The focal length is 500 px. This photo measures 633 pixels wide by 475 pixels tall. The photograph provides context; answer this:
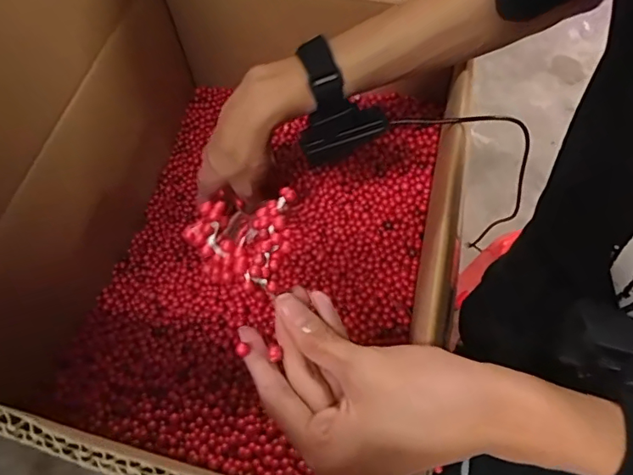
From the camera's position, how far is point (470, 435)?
0.731 ft

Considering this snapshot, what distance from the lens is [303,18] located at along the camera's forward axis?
0.490 m

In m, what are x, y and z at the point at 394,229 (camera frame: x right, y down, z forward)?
(0.075, -0.008, 0.483)

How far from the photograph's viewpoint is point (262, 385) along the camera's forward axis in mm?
260

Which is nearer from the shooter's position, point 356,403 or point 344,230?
point 356,403

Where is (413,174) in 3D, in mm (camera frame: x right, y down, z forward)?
(100, -65, 512)

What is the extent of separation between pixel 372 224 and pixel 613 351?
27.4cm

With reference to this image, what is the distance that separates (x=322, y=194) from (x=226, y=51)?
19.8 centimetres

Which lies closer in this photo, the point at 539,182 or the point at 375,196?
the point at 375,196

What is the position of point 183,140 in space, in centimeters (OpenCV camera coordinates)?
(-15.8, -11.6, 59.5)

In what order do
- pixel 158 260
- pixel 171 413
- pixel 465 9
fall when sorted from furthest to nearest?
pixel 158 260
pixel 171 413
pixel 465 9

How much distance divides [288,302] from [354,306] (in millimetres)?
181

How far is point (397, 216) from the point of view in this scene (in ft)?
1.612

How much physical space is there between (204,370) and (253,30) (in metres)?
0.342

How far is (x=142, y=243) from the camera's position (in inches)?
21.39

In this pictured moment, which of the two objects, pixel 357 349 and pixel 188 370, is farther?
pixel 188 370

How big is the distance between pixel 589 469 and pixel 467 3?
0.302 metres

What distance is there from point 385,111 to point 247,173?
200mm

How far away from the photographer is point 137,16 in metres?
0.487

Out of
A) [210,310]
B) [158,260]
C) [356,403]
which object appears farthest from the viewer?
[158,260]

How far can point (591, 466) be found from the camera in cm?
22.5

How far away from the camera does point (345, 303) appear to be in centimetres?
44.8

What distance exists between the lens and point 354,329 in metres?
0.427
